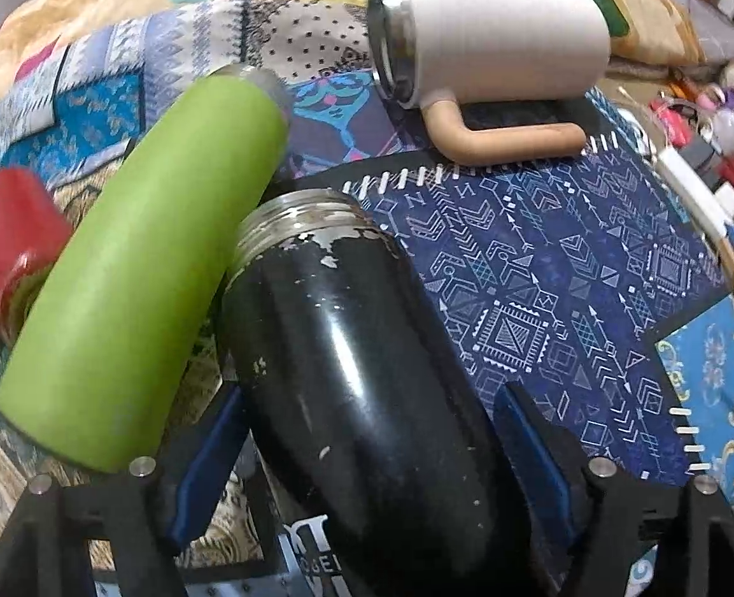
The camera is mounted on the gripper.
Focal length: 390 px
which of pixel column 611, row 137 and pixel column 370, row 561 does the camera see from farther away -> pixel column 611, row 137
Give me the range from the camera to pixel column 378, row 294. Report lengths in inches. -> 3.7
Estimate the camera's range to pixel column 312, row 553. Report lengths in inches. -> 3.0
